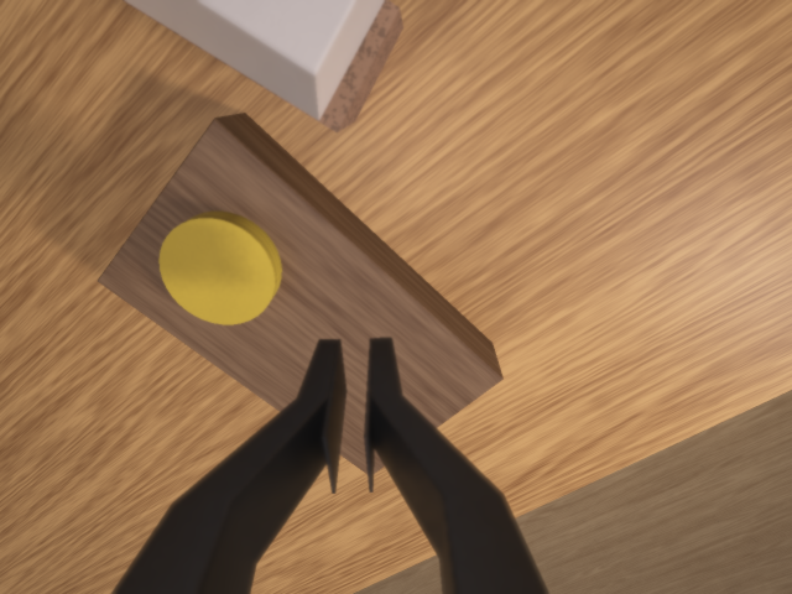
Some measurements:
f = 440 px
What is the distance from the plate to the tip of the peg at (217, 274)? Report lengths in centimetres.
0.8
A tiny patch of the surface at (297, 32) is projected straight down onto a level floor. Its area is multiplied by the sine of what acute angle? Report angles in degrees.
69
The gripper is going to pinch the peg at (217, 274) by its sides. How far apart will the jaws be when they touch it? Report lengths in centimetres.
3.6
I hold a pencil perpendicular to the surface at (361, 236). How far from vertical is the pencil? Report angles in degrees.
90
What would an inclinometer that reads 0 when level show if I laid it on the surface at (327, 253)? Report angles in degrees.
0
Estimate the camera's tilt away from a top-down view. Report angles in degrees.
26
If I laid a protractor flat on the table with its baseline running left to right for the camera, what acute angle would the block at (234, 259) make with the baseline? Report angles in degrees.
44
